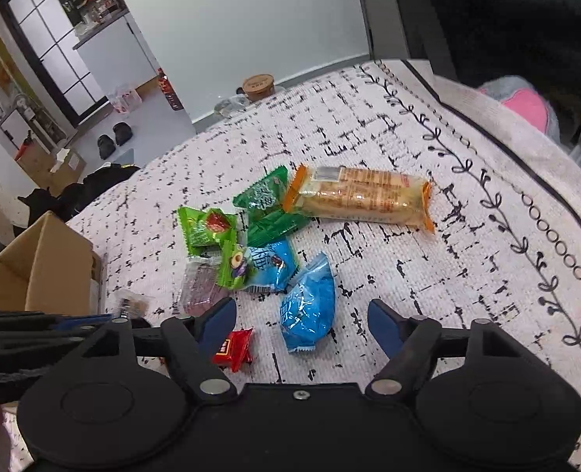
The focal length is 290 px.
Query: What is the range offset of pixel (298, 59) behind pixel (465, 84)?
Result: 94.6 centimetres
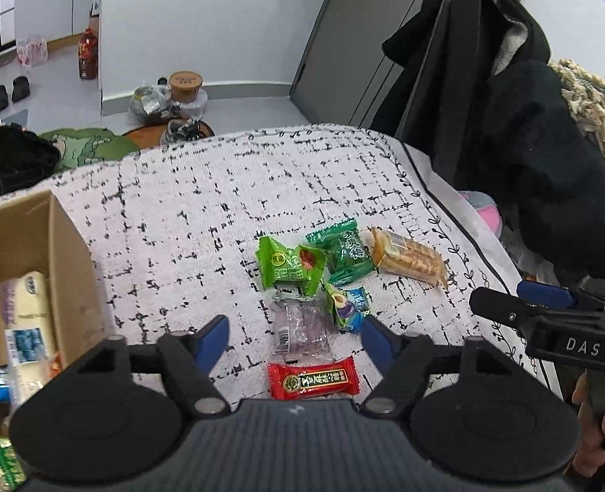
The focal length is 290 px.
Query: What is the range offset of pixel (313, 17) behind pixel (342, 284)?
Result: 75.5 centimetres
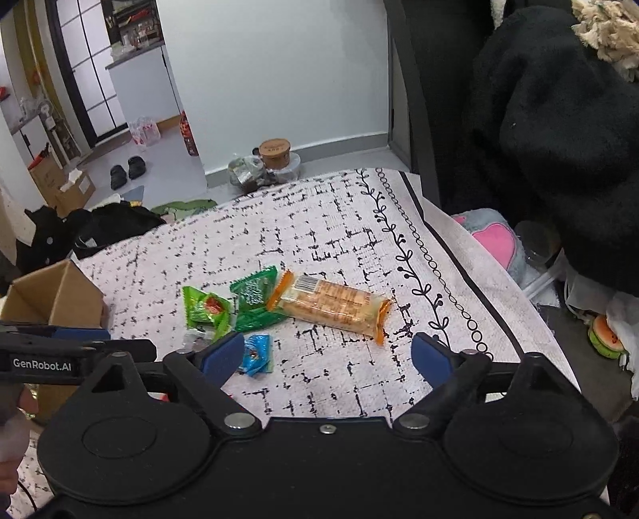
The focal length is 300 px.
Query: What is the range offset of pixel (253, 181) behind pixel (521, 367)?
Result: 111.0 centimetres
